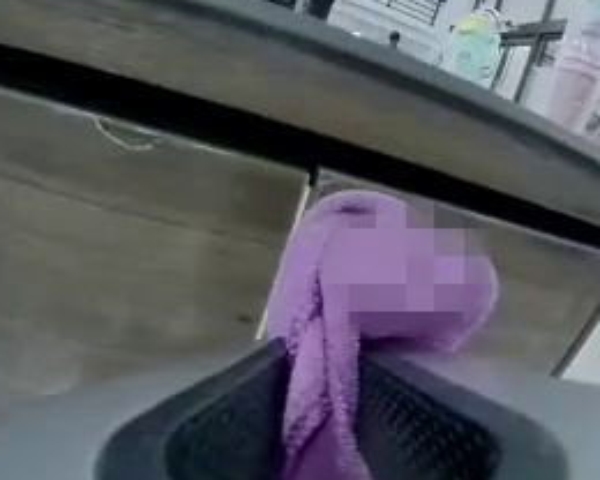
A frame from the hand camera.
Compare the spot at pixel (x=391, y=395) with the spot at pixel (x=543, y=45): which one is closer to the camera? That's the spot at pixel (x=391, y=395).
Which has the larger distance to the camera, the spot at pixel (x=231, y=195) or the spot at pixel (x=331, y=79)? The spot at pixel (x=231, y=195) is further away.
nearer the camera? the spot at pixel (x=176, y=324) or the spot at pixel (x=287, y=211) It looks like the spot at pixel (x=287, y=211) is nearer.
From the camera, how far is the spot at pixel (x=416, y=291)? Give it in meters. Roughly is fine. That's 0.10m.
